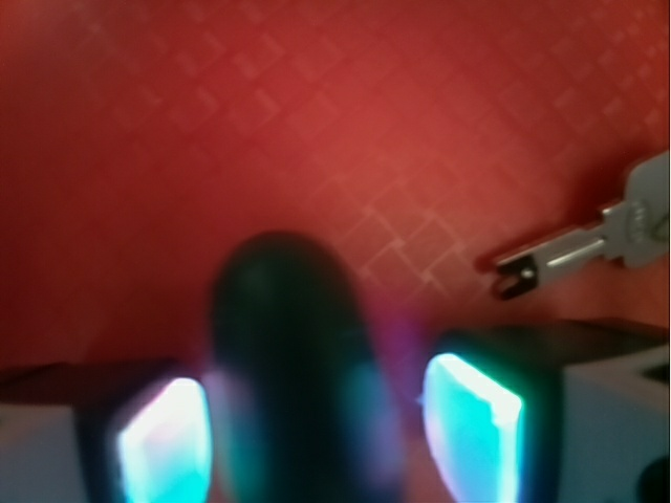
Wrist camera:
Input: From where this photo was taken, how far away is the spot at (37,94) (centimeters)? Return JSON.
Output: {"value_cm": 7.3}
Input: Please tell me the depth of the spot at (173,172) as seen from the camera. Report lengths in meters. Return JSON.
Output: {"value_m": 0.075}
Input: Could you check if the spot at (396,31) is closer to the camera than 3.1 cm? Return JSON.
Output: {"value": false}
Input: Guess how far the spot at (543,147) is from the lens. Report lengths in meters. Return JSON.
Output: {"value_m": 0.075}
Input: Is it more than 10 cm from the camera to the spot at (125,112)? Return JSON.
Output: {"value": false}
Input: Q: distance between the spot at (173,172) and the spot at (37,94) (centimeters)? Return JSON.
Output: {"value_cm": 3.8}
